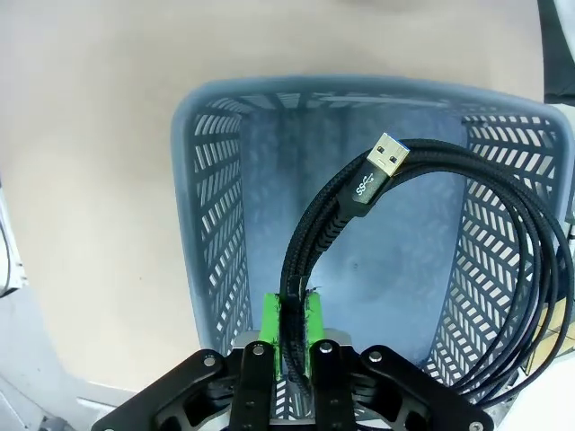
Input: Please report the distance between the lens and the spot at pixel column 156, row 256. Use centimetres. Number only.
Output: 29.9
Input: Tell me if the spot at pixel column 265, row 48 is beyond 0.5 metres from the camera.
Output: no
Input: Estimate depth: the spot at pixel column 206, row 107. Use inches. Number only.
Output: 5.7
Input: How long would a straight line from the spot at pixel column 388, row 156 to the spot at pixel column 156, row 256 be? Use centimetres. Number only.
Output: 25.4
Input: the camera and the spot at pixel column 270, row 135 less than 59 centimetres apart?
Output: yes
